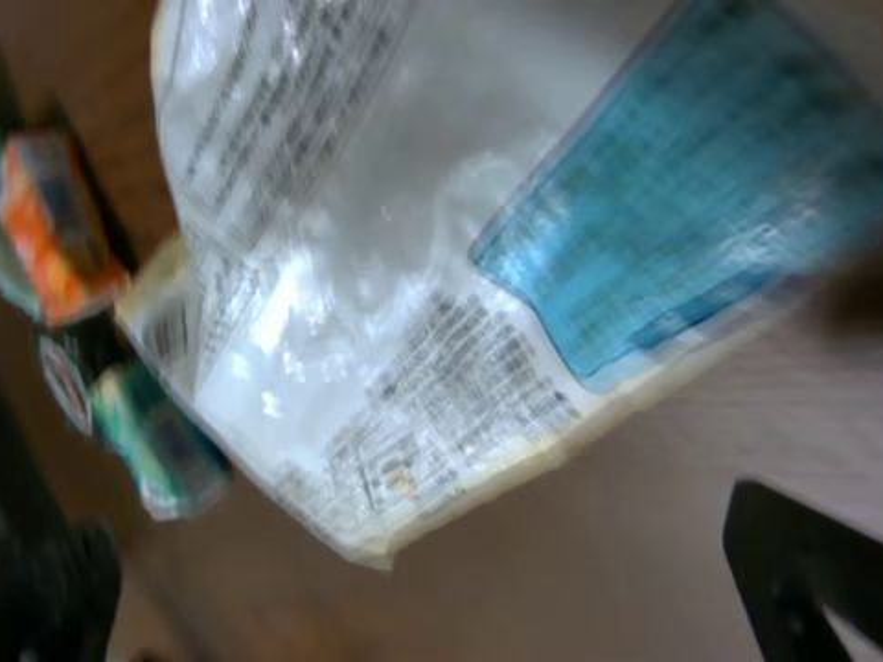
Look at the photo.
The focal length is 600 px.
camera to the green packet at (177, 466) distance pls
1: 27.8 cm 2: 3.9 cm 3: 7.4 cm 4: 14.4 cm
1
distance left right from fingers to the green packet at (177, 466)?
1: right by 10.6 cm 2: left by 10.6 cm
2
